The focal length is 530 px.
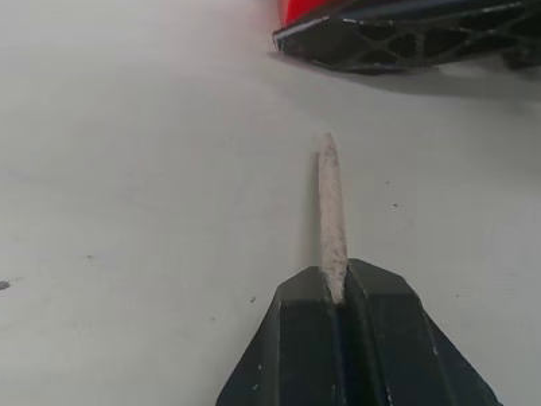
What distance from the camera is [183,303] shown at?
0.099 metres

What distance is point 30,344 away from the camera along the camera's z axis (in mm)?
91

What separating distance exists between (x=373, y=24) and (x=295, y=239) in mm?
59

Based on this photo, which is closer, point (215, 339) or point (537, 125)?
point (215, 339)

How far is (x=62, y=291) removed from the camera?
9.8 centimetres

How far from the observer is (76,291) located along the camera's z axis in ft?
0.322

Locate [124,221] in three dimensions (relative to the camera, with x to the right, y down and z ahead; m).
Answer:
(-0.029, 0.004, 0.109)

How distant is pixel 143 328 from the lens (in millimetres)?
95

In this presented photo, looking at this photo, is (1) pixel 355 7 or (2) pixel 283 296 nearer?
(2) pixel 283 296

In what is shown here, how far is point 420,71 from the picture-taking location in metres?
0.153

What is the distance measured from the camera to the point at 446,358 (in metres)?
0.066

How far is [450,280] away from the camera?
0.109m

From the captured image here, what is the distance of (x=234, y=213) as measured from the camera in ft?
0.371

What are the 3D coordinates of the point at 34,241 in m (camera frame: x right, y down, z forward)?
(-0.046, 0.007, 0.104)

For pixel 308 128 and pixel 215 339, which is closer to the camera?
pixel 215 339

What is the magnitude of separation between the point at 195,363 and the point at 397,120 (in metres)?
0.082

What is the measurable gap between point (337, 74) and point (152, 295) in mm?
81

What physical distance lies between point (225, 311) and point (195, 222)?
21 mm

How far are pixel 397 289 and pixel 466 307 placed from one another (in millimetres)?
36

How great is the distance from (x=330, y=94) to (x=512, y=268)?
0.063m

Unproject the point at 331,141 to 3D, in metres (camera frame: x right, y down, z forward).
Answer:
(0.015, -0.015, 0.127)
